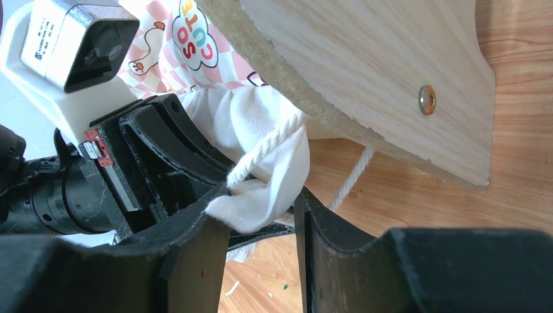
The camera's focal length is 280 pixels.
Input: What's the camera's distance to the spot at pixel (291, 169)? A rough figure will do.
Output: roughly 13 cm
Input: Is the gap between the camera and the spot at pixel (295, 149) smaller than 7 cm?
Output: no
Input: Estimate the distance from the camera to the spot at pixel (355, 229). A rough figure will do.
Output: roughly 8 cm
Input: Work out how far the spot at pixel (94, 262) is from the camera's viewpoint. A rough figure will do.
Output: roughly 4 cm
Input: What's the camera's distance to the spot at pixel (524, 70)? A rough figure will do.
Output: roughly 17 cm
